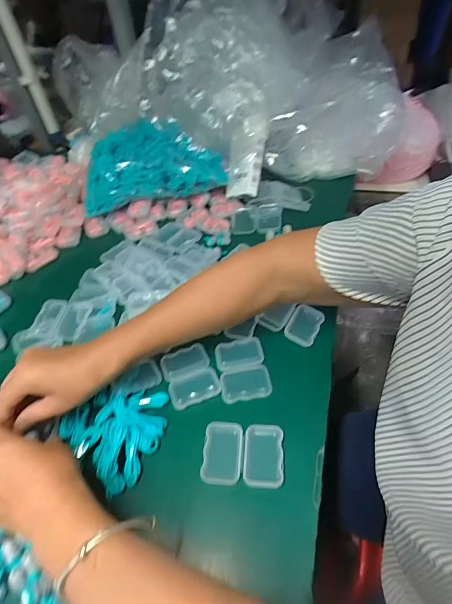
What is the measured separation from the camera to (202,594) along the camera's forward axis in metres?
0.206

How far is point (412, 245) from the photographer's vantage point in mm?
262

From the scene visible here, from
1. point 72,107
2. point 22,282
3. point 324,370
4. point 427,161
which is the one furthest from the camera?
point 72,107

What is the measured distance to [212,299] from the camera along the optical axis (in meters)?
0.354

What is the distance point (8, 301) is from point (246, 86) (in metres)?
0.552

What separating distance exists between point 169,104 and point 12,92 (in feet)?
1.762

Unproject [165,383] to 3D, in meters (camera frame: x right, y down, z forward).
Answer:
(-0.070, 0.094, 0.404)

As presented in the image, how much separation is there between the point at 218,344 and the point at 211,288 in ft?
0.322

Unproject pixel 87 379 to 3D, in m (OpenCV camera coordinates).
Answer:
(-0.132, 0.073, 0.332)

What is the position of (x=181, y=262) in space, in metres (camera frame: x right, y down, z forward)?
(-0.068, -0.059, 0.530)

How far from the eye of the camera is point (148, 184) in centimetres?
60.2

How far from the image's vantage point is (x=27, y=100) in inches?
34.51

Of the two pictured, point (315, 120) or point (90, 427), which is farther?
point (315, 120)

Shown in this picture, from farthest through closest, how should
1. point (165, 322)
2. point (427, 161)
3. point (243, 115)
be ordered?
1. point (427, 161)
2. point (243, 115)
3. point (165, 322)

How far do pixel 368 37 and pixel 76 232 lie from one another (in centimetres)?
81.0

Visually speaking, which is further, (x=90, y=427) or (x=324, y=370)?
(x=324, y=370)

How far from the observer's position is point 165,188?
619 millimetres

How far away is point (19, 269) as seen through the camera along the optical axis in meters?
0.554

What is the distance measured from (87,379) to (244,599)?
0.707 ft

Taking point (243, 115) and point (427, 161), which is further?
point (427, 161)

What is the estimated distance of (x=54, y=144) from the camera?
97.3cm

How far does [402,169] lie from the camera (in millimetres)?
770

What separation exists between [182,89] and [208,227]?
0.232 meters
